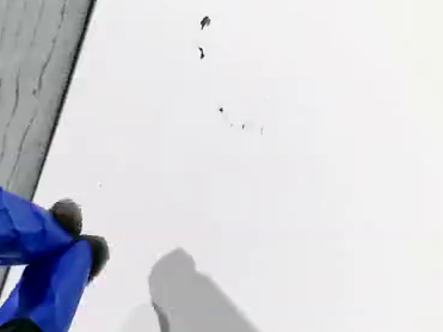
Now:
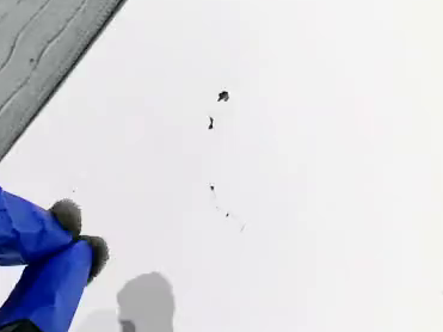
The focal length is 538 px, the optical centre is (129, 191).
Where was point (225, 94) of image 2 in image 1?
[206, 19]
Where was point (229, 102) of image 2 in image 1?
[212, 22]
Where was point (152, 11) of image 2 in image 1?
out of view
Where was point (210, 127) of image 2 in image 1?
[202, 56]
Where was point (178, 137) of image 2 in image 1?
[177, 82]
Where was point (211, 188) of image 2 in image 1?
[220, 110]
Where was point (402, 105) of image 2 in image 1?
out of view
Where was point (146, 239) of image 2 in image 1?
[176, 192]
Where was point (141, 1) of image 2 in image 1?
out of view
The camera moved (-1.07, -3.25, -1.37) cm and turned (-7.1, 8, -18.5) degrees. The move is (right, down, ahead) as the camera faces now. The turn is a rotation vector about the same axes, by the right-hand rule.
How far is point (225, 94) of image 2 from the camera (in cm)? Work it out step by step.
Same point in image 1: (206, 19)
Lens distortion: small
With the camera's turn undone = (206, 19) rotated by (7.1, -8, 18.5) degrees = (196, -30)
Parallax in y = -30 - 94 = -124 px
Pixels from centre = -30 - 191 = -221 px
Depth = (focal length * move down - pixels from centre * move ahead) / parallax = (538 * (-3.25) - (-221) * (-1.37)) / (-124) = (-1748.5 - 302.77) / (-124) = -2051.27 / (-124) = 16.5 cm
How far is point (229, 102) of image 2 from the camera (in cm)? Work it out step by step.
Same point in image 1: (212, 22)
Lens distortion: small
With the camera's turn undone = (212, 22) rotated by (7.1, -8, 18.5) degrees = (201, -25)
Parallax in y = -25 - 102 = -127 px
Pixels from centre = -25 - 191 = -216 px
Depth = (focal length * move down - pixels from centre * move ahead) / parallax = (538 * (-3.25) - (-216) * (-1.37)) / (-127) = (-1748.5 - 295.92) / (-127) = -2044.42 / (-127) = 16.1 cm
